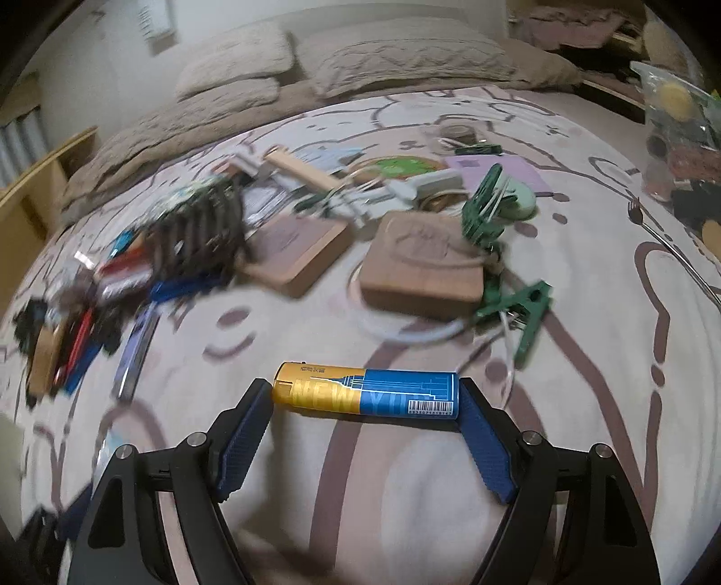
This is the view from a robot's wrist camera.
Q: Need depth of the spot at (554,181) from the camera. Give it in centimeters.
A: about 21.5 centimeters
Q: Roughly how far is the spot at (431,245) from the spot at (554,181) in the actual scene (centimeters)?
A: about 20.0 centimeters
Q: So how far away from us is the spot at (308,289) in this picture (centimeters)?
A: about 16.4 centimeters
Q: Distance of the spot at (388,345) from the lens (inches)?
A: about 5.2 inches
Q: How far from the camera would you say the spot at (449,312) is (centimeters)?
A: about 13.1 centimeters
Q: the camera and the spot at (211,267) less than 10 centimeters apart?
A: no
